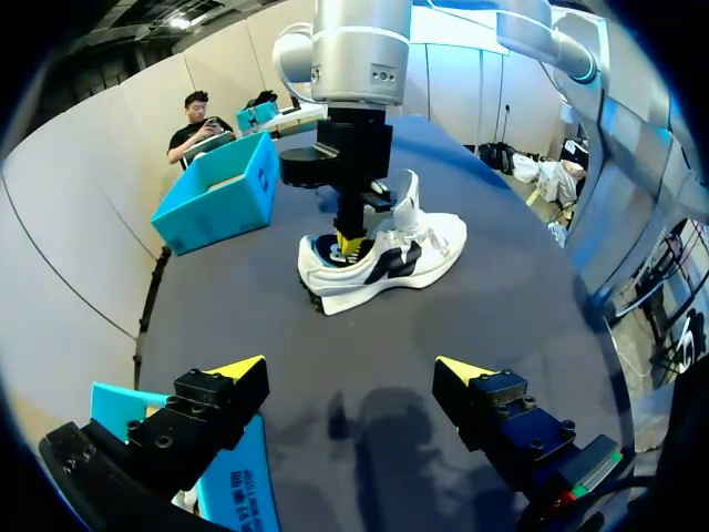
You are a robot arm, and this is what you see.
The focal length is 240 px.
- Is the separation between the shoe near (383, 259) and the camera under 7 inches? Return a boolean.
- false
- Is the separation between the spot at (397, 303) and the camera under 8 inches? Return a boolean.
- false
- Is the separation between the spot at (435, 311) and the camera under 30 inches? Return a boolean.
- true
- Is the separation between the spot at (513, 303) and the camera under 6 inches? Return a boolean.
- false
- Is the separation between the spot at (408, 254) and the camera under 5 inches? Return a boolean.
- false
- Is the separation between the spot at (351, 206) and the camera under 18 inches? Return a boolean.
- true
